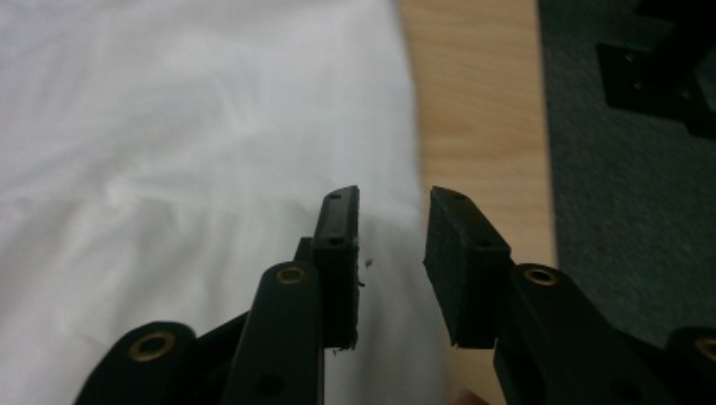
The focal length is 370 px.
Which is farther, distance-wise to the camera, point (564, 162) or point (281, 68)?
point (564, 162)

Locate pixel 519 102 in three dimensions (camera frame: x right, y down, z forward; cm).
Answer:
(9.7, -6.0, 21.8)

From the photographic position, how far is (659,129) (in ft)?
3.670

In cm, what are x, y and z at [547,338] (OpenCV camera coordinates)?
(3.0, 2.1, 5.7)

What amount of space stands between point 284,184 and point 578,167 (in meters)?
1.074

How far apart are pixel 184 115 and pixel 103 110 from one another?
0.149 ft

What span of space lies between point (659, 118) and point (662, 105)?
0.216 feet

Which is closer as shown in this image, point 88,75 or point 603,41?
point 88,75

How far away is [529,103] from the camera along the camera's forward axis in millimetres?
217

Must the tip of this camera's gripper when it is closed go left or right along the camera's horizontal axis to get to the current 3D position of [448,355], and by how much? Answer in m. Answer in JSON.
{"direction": "right", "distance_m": 0.028}

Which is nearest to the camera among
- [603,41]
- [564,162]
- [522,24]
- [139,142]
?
[139,142]

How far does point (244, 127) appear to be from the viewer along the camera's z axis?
0.201m

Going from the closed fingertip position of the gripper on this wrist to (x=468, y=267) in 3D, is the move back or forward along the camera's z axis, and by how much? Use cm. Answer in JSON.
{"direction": "back", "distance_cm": 3.5}

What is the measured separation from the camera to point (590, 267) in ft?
2.901

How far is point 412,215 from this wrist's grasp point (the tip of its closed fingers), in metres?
0.067

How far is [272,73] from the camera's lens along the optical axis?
22.1cm

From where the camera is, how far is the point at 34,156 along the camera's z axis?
7.40 inches

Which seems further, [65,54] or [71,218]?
[65,54]

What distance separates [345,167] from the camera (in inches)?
7.51

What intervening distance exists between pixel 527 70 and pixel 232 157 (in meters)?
0.188

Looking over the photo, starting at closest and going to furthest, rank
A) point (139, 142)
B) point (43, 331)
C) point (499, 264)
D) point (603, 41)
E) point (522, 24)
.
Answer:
1. point (499, 264)
2. point (43, 331)
3. point (139, 142)
4. point (522, 24)
5. point (603, 41)

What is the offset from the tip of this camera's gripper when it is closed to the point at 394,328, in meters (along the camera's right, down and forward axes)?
(0.006, 0.045, 0.037)

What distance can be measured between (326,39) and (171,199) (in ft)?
0.455

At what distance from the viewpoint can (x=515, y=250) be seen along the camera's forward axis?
17.0cm

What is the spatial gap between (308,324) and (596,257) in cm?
103.7

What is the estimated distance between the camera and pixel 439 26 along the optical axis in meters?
0.249

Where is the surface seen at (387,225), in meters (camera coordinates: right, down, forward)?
(0.014, 0.011, 0.173)
